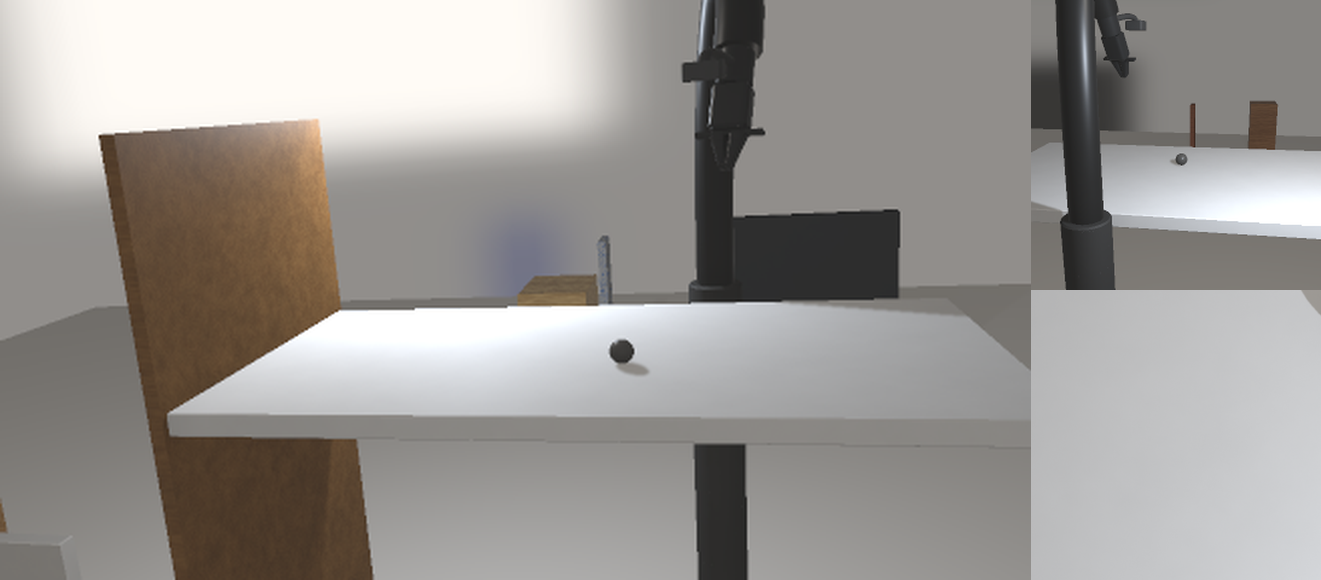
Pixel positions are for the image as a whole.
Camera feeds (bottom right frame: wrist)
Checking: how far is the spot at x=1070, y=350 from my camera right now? 34.9 cm
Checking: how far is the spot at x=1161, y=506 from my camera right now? 35.3 cm
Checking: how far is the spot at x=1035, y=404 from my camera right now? 35.1 cm
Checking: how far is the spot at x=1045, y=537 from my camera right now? 35.5 cm
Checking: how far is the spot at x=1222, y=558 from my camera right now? 35.4 cm
